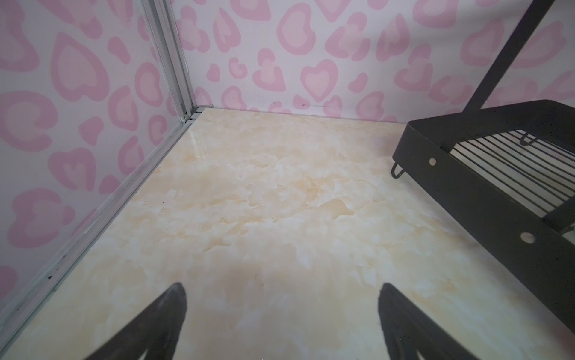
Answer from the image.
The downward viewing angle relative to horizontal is 44 deg.
